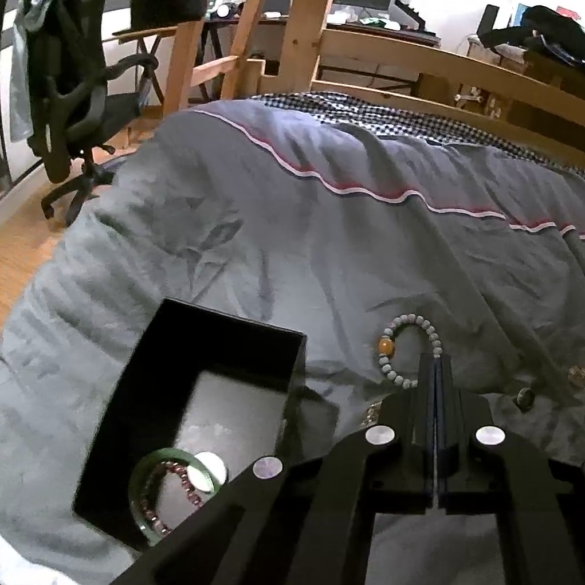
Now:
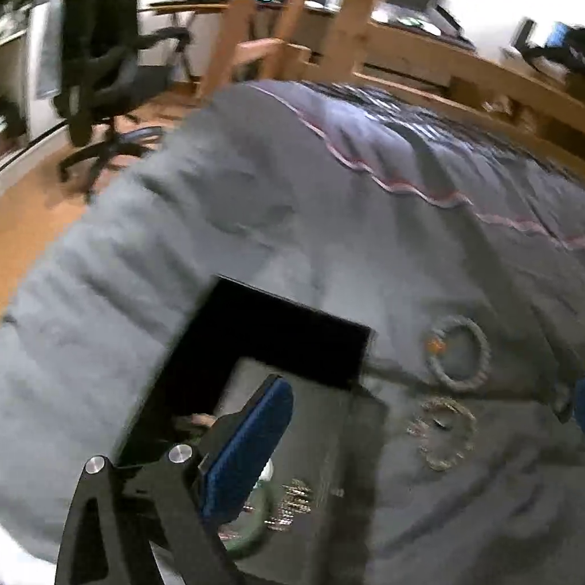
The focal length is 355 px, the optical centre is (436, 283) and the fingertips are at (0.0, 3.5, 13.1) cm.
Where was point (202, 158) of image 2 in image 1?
[149, 189]
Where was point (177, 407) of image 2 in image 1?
[146, 420]
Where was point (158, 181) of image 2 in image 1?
[112, 216]
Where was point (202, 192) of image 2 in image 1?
[152, 221]
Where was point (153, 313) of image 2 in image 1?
[119, 338]
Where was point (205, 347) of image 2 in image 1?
[159, 366]
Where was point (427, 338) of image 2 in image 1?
[376, 338]
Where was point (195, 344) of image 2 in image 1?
[149, 366]
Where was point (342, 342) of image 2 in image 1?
[281, 349]
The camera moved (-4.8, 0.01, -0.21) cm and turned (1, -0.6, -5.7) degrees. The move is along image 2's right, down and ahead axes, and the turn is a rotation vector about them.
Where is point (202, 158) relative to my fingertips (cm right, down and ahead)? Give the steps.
In image 1: (149, 189)
Lens distortion: too large to triangulate
Depth ≈ 23.9 cm
Right of the camera ≈ -19.8 cm
Down from the camera ≈ -10.6 cm
Offset = (right, down, depth) - fingertips = (-19.8, -10.6, 23.9) - (0.0, 3.5, 13.1) = (-19.8, -14.1, 10.8) cm
Would the fingertips close on that exact spot? no
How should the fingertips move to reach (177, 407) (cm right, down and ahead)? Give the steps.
In image 1: (146, 420)
Lens distortion: too large to triangulate
Depth ≈ 16.4 cm
Right of the camera ≈ -15.8 cm
Down from the camera ≈ 7.6 cm
Offset = (right, down, depth) - fingertips = (-15.8, 7.6, 16.4) - (0.0, 3.5, 13.1) = (-15.8, 4.1, 3.3) cm
Would the fingertips close on that exact spot? no
